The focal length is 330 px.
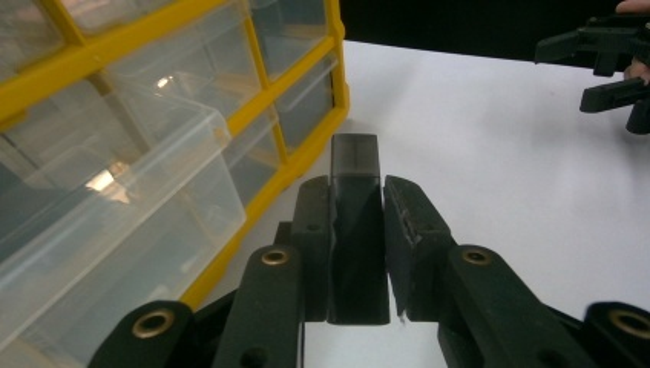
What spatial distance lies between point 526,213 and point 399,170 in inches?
5.34

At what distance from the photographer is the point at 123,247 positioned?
147mm

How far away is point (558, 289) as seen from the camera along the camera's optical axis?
0.276 m

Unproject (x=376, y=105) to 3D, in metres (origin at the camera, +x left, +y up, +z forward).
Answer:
(-0.073, 0.114, 0.478)

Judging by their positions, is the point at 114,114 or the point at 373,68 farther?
the point at 373,68

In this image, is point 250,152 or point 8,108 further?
point 250,152

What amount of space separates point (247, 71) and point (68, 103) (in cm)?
13.7

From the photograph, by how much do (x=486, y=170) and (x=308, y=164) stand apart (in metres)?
0.203

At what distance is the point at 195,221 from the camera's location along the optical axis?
17.3 cm

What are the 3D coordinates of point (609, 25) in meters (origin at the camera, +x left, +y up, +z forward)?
(-0.289, 0.162, 0.337)

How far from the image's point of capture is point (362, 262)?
0.087 m

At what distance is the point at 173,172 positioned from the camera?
0.131m

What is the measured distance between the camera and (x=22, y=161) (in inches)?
6.36

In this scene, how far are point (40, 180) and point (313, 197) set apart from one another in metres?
0.166

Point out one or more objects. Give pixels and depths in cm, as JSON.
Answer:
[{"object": "dark grey block", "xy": [354, 230], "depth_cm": 8.9}]

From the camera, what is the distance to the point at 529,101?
17.70 inches

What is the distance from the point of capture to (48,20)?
15.7 centimetres

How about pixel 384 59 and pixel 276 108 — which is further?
pixel 384 59
